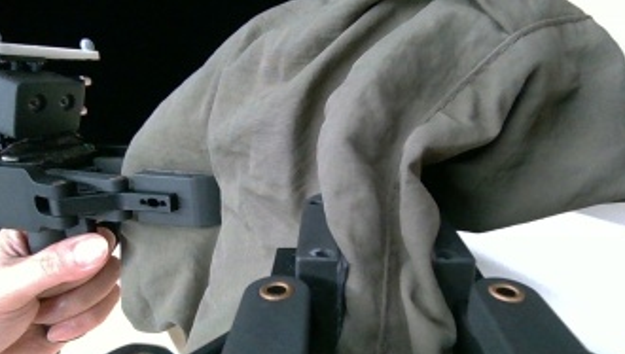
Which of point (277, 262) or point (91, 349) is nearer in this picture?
point (277, 262)

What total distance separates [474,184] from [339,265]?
1.95 inches

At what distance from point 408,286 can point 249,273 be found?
0.292 ft

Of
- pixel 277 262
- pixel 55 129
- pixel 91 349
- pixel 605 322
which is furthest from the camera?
pixel 91 349

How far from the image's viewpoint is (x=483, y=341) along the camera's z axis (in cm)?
6.2

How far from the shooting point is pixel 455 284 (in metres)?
0.075

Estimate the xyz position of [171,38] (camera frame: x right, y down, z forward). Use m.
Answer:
(-0.368, -0.361, 1.103)

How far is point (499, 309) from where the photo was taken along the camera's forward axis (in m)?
0.063

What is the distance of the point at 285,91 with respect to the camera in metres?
0.120

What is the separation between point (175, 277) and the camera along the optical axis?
201 millimetres

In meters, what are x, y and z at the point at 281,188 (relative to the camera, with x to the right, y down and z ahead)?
(-0.009, 0.004, 0.128)

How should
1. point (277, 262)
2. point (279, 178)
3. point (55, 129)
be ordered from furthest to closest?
point (55, 129) → point (279, 178) → point (277, 262)

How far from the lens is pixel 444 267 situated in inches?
2.94

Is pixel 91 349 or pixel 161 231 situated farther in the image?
pixel 91 349

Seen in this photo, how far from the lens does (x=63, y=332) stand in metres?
0.242

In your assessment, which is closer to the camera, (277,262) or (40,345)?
(277,262)

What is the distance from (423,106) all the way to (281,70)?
5.6cm

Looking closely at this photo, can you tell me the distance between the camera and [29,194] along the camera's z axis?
190 millimetres

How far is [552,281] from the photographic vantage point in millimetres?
199

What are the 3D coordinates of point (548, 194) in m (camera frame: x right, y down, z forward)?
(0.057, 0.004, 0.098)

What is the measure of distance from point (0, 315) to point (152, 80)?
989 millimetres

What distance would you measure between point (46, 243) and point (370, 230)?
0.702 feet

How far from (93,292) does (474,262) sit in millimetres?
233
